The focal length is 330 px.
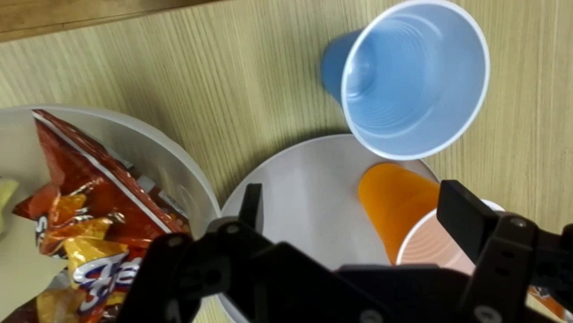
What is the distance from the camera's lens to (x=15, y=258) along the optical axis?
27.5 cm

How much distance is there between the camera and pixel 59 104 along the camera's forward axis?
270mm

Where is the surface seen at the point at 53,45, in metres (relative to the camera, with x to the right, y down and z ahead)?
(-0.183, -0.090, 0.256)

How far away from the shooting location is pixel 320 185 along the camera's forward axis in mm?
331

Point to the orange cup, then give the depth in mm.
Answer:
[389, 197], 270 mm

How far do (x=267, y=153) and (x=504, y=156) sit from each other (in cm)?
25.9

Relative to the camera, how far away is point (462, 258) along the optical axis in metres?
0.274

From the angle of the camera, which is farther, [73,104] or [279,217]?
[279,217]

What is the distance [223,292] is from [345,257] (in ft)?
0.882

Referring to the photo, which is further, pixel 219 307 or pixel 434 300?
pixel 219 307

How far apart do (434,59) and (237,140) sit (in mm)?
175

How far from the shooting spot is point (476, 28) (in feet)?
0.621

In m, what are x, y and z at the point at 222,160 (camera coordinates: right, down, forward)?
(-0.062, 0.000, 0.308)

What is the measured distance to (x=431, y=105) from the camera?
244 mm

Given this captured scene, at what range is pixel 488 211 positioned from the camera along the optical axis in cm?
12.7

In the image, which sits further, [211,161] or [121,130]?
[211,161]

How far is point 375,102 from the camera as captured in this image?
0.291 meters

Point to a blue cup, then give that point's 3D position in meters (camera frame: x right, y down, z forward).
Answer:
(416, 85), at (0.101, -0.060, 0.259)

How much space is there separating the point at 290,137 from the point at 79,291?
7.90 inches
